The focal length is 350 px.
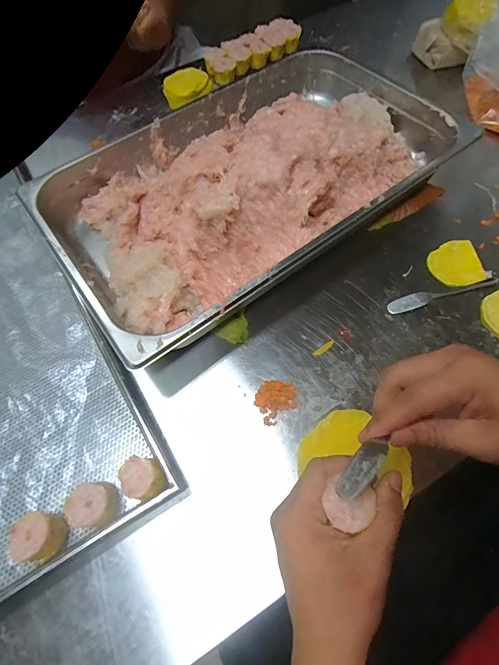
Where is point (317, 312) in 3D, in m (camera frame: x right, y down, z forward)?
(0.083, -0.024, 0.431)

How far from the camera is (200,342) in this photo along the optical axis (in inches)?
16.61

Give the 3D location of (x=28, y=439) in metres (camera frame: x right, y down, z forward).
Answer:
(-0.238, 0.115, 0.383)

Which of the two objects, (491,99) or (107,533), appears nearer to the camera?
(107,533)

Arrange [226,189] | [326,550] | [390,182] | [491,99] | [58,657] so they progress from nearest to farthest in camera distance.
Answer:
1. [326,550]
2. [58,657]
3. [226,189]
4. [390,182]
5. [491,99]

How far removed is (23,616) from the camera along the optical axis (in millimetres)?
316

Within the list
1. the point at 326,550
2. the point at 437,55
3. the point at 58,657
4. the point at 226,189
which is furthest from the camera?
the point at 437,55

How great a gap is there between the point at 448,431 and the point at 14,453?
1.350ft

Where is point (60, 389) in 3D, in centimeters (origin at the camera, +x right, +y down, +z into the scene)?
(-21.4, 6.4, 40.1)

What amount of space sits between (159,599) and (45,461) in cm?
17.8

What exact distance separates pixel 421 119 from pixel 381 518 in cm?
52.2

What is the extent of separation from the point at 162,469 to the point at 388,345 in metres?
0.28

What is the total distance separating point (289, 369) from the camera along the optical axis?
0.40 metres

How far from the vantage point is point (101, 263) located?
18.54 inches

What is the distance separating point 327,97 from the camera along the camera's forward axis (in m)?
0.60

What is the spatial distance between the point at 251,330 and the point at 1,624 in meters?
0.36

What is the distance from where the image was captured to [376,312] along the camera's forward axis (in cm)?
42.9

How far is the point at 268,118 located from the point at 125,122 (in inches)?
11.24

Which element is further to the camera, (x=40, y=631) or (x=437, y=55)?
(x=437, y=55)

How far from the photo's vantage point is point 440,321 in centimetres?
41.8

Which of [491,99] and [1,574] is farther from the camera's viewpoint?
[491,99]

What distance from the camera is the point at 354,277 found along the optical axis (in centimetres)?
45.3

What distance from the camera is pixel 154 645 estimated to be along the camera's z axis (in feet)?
0.98
